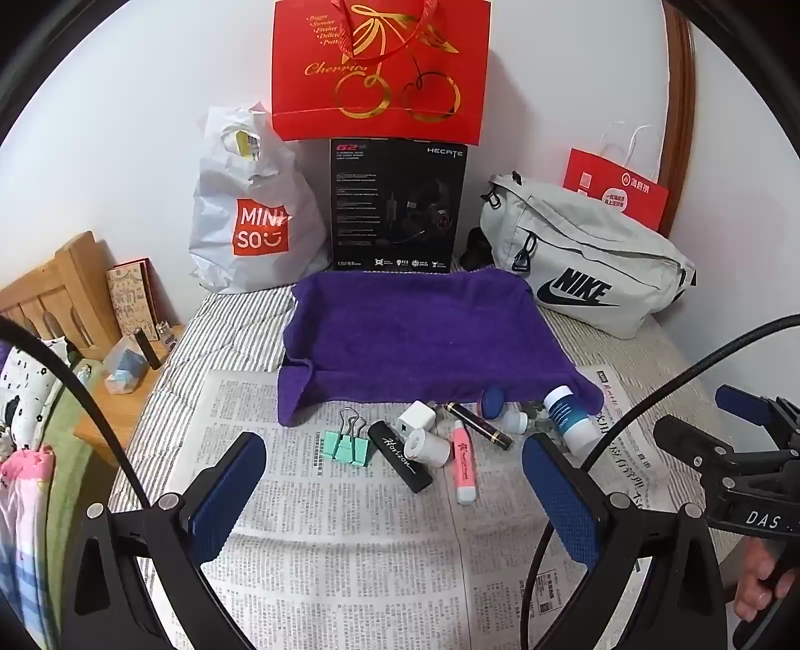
Where would the pink tube be in the camera's coordinate system (x right, y down, z forward)? Give x, y, z in millimetres.

65, 94, 278

Where is the white roll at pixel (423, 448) located with respect to the camera? Answer as x, y, z in millimetres, with axes x right, y down, z forward.

25, 86, 252

In the camera's frame, with x right, y down, z forward, what is the (x, y, z) position of the small vial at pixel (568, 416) in millimetres?

184, 73, 283

